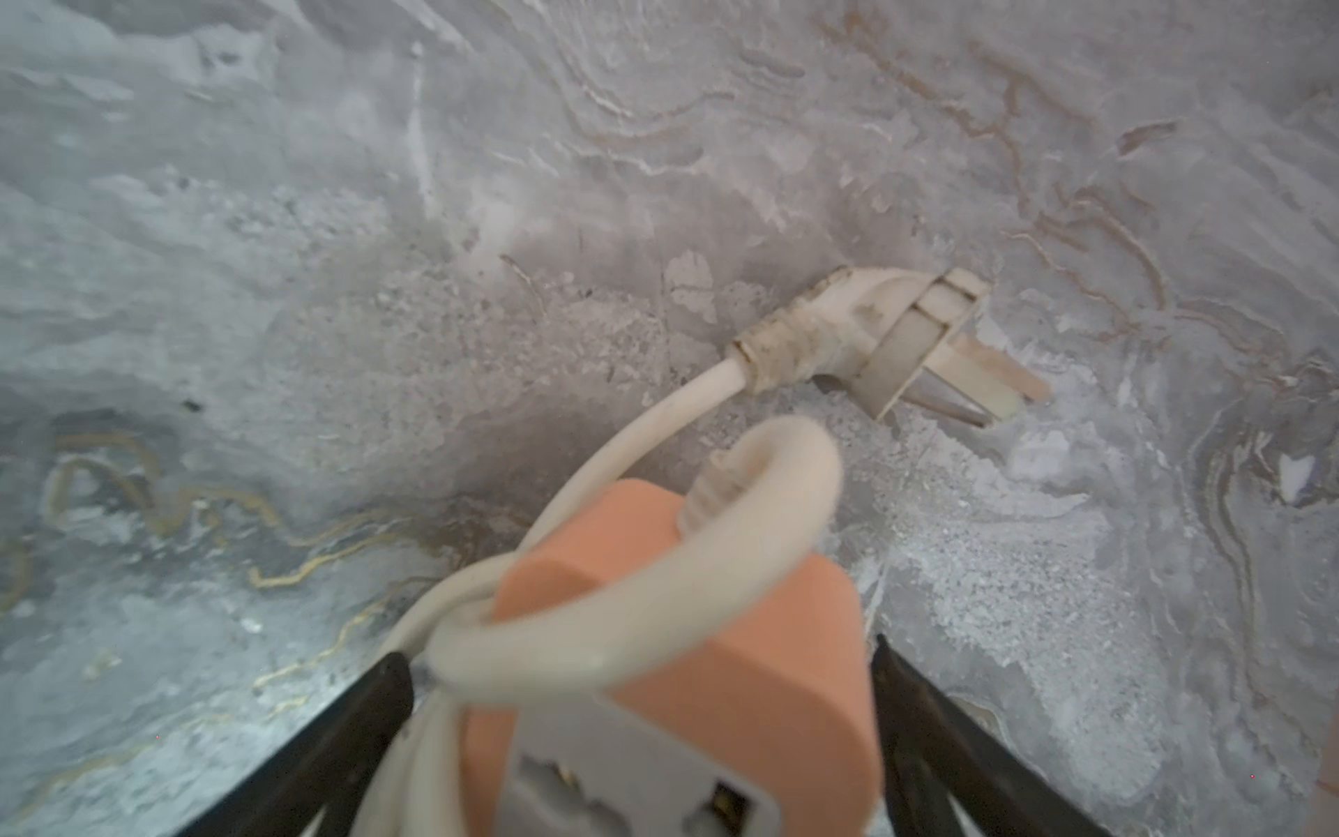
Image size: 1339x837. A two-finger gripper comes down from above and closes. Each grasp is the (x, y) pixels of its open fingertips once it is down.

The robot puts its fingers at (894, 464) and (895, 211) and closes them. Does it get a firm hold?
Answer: Yes

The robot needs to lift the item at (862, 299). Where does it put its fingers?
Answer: [[874, 197], [900, 478]]

